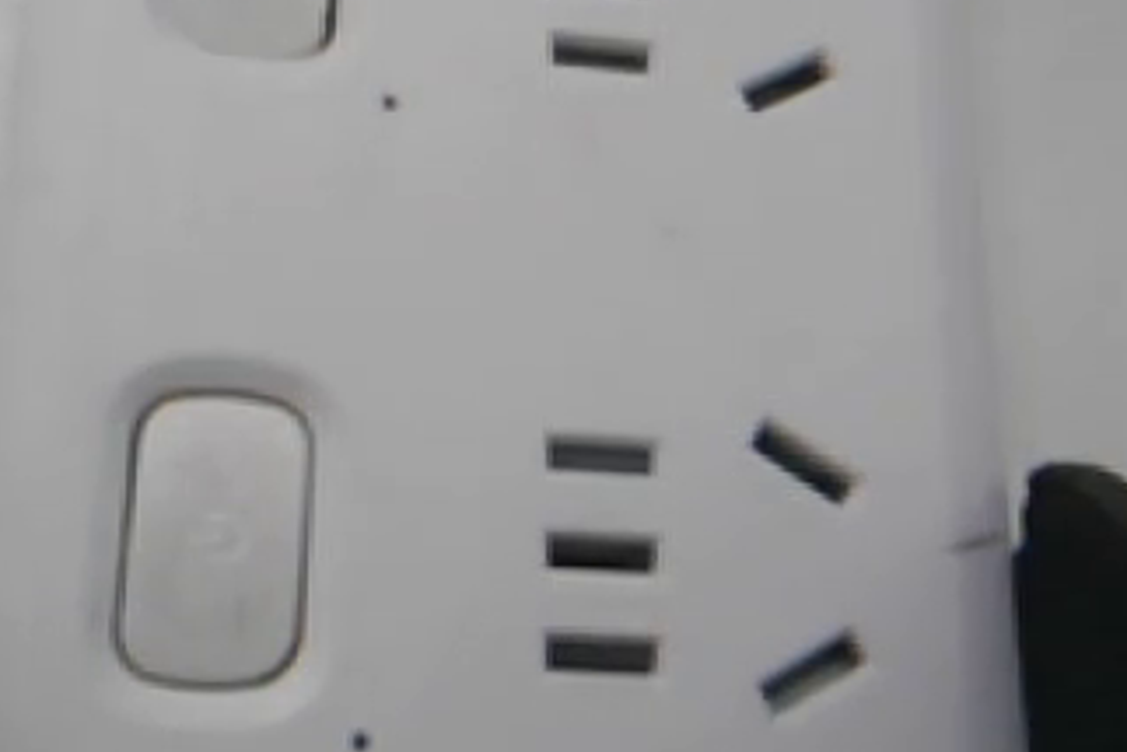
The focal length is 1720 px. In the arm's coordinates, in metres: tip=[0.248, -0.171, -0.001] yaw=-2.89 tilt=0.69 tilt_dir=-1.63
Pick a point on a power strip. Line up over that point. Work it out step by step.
Power strip: pixel (474, 708)
Spot straight below the gripper: (497, 660)
Gap right in the image ~ -0.005 m
Gap up in the image ~ -0.003 m
Image right, in the arm's axes = (cos(yaw), sin(yaw)) = (cos(-2.89), sin(-2.89)) = (-0.969, -0.249)
Image up, in the arm's axes = (-sin(yaw), cos(yaw)) = (0.249, -0.969)
Move = gap right * image right + gap up * image up = -0.005 * (-0.969, -0.249) + (-0.003) * (0.249, -0.969) = (0.004, 0.004) m
Goal = tip + move = (0.248, -0.171) + (0.004, 0.004) = (0.252, -0.167) m
Length of the move = sqrt(0.004**2 + 0.004**2) = 0.006 m
Lined up already (within 0.02 m)? 0.006 < 0.02, so yes
